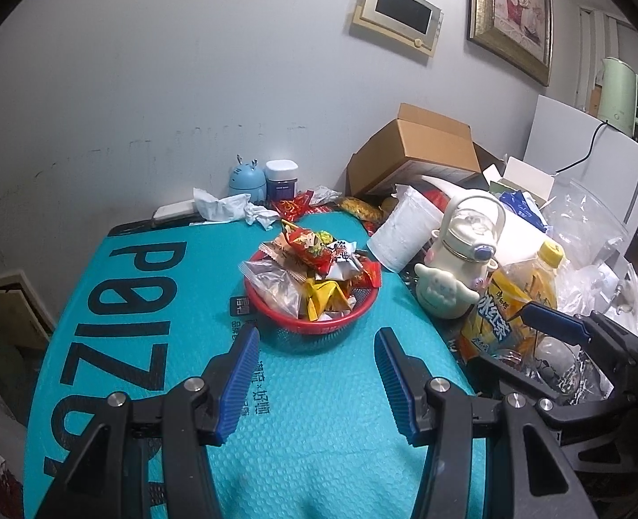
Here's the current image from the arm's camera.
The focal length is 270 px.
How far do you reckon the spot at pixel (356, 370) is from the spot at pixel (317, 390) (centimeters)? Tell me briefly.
Close to 5.6cm.
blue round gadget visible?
Yes.
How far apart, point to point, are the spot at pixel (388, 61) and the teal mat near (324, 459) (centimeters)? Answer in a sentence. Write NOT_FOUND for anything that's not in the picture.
That's roughly 76.7cm.
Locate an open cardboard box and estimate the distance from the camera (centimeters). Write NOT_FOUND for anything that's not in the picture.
(422, 152), 47.1cm
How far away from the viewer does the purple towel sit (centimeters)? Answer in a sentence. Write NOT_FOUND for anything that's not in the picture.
NOT_FOUND
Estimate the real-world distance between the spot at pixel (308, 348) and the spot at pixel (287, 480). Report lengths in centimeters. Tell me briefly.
Close to 16.8cm.
